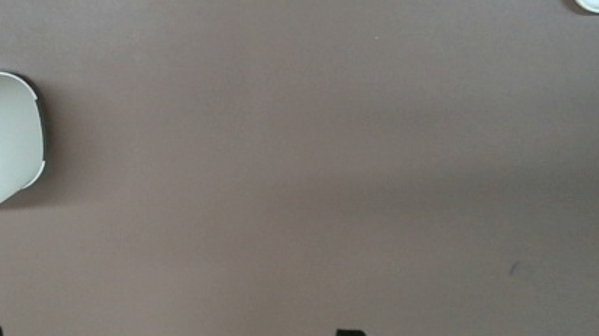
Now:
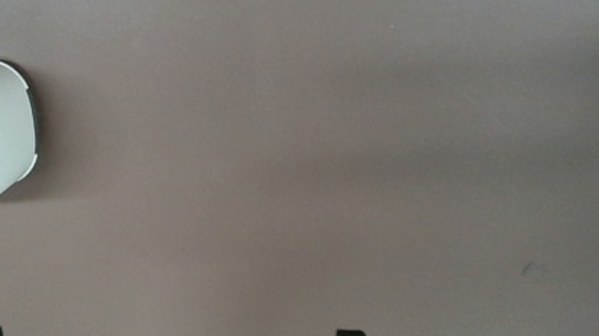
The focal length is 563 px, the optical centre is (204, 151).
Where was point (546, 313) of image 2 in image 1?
[534, 312]
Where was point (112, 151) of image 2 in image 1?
[115, 158]
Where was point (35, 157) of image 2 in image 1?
[43, 163]
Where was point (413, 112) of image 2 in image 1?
[398, 118]
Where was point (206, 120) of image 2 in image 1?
[204, 128]
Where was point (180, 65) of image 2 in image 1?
[179, 77]
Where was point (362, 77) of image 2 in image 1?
[350, 86]
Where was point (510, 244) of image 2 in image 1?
[496, 244]
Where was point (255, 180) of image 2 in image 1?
[251, 184]
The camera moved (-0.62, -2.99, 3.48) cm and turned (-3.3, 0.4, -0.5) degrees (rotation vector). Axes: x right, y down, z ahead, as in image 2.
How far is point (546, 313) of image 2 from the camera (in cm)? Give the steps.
In image 1: (534, 312)
Lens distortion: small
With the camera's turn undone = (534, 312) rotated by (3.3, -0.4, 0.5) degrees = (523, 280)
Disparity in y = 280 - 313 = -33 px
Pixels from centre = 280 - 151 = 129 px
Depth = (focal length * move down - pixels from centre * move ahead) / disparity = (563 * (-2.99) - 129 * 3.48) / (-33) = (-1683.37 - 448.92) / (-33) = -2132.29 / (-33) = 64.6 cm
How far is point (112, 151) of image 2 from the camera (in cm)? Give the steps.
In image 1: (115, 158)
Lens distortion: small
With the camera's turn undone = (115, 158) rotated by (3.3, -0.4, 0.5) degrees = (111, 125)
Disparity in y = 125 - 151 = -26 px
Pixels from centre = 125 - 151 = -26 px
Depth = (focal length * move down - pixels from centre * move ahead) / disparity = (563 * (-2.99) - (-26) * 3.48) / (-26) = (-1683.37 - (-90.48)) / (-26) = -1592.89 / (-26) = 61.3 cm
